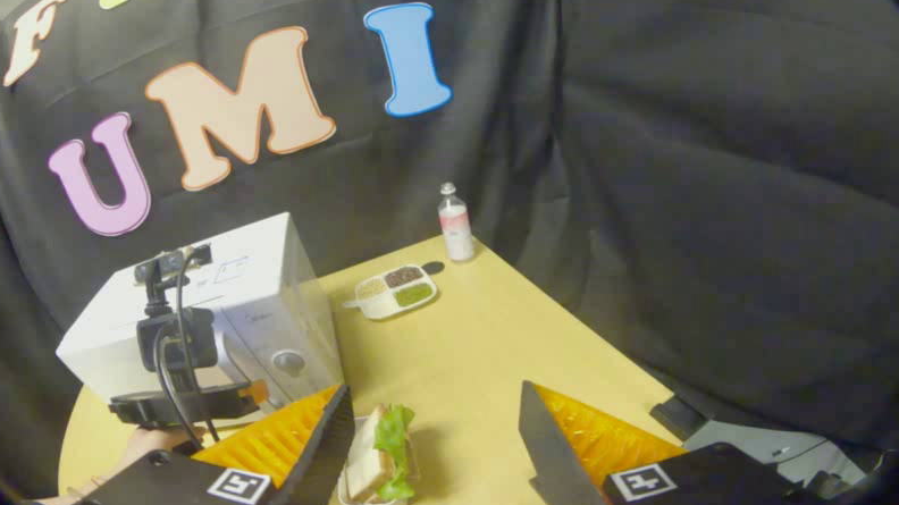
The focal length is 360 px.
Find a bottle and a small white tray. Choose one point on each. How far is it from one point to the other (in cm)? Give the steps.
Bottle: at (453, 209), depth: about 74.6 cm
Small white tray: at (377, 305), depth: about 70.3 cm
Offset across the image: about 26.6 cm
Depth offset = 74.6 - 70.3 = 4.3 cm
Total distance = sqrt(offset across the image^2 + depth offset^2) = sqrt(26.6^2 + 4.3^2) = 26.9 cm
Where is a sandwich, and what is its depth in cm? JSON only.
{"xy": [377, 476], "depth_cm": 24.9}
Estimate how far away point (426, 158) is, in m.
0.85
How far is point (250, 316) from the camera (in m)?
0.38
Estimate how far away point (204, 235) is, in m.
0.73
